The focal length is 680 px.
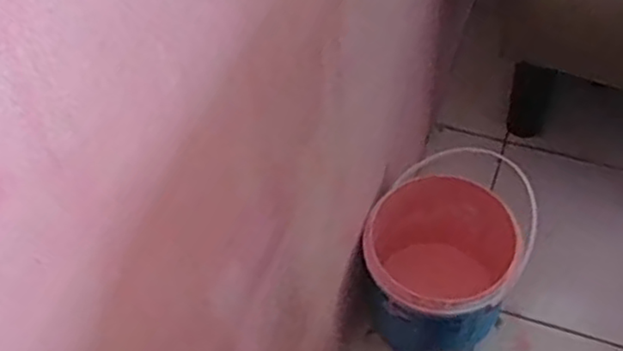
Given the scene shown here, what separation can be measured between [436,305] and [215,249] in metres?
0.42

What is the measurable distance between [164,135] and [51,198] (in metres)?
0.08

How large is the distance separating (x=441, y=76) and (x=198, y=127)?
0.83 metres

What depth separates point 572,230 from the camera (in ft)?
3.51

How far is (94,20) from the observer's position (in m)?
0.26

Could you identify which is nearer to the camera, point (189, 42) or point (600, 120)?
point (189, 42)

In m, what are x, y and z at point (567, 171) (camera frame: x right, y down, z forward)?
(0.426, -0.007, 1.121)

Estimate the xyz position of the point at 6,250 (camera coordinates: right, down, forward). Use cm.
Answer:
(-10.7, 2.7, 24.6)

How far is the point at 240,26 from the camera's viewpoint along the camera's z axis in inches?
14.75

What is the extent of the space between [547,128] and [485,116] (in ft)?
0.38

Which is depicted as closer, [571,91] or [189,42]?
[189,42]

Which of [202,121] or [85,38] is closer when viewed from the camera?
[85,38]

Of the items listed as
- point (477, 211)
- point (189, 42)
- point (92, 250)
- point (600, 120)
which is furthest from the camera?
point (600, 120)

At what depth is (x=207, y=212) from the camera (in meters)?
0.40

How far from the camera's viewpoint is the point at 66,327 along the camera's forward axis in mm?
293

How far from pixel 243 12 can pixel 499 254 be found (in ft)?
2.06

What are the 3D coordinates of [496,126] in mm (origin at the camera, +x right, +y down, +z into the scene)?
(314, -84, 1151)

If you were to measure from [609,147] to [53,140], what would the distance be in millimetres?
978

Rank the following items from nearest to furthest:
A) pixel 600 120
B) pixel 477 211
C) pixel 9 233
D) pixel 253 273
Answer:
1. pixel 9 233
2. pixel 253 273
3. pixel 477 211
4. pixel 600 120

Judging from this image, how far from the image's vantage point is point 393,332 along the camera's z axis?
0.92 metres

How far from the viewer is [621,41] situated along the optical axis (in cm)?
91.2

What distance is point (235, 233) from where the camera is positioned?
445 mm

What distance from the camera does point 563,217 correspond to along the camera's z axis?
1.08 meters
